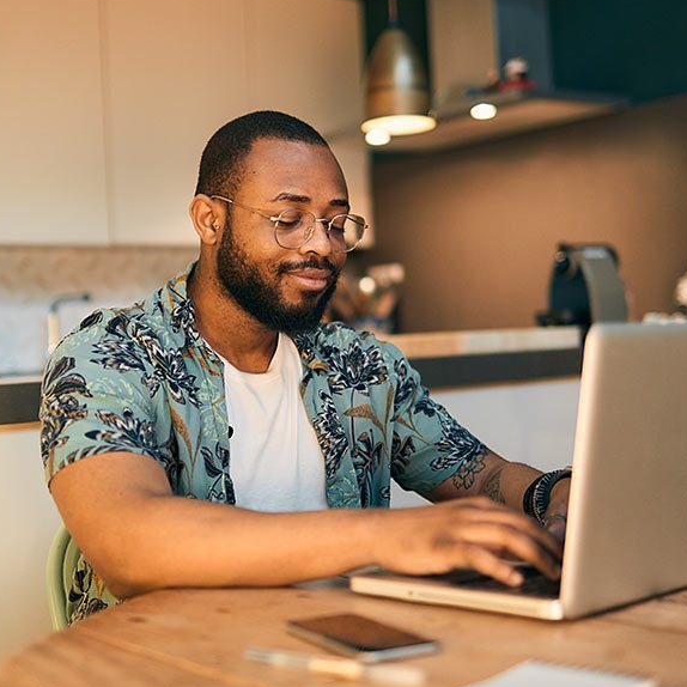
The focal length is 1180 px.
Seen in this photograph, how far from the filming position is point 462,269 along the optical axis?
15.6 feet

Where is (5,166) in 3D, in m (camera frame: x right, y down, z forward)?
(-1.19, -0.62, 4.18)

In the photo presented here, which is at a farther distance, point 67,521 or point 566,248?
point 566,248

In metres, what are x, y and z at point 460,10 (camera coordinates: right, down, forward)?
(0.42, -1.21, 4.24)

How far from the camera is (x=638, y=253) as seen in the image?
4017 millimetres

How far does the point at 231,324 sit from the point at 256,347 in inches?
2.1

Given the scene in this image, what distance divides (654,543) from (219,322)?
0.83 meters

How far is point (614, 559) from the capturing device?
39.7 inches

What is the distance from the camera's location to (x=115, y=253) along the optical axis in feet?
15.6

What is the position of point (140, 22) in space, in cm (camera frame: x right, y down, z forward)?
(-77, -122, 446)

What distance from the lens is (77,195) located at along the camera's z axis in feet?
14.2

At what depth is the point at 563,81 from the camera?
4325 millimetres

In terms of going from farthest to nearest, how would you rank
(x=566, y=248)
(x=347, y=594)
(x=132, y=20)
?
1. (x=132, y=20)
2. (x=566, y=248)
3. (x=347, y=594)

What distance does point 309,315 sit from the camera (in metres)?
1.70

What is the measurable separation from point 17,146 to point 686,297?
2.37 metres

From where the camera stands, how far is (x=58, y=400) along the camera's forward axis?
4.66 ft

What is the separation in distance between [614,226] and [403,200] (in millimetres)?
1176

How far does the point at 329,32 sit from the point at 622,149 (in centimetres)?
156

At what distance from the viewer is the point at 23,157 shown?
4.22 m

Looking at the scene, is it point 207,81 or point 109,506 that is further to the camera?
point 207,81

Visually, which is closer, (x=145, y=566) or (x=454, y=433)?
(x=145, y=566)

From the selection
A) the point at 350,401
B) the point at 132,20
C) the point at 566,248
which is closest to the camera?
the point at 350,401

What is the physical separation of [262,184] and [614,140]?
2.67m
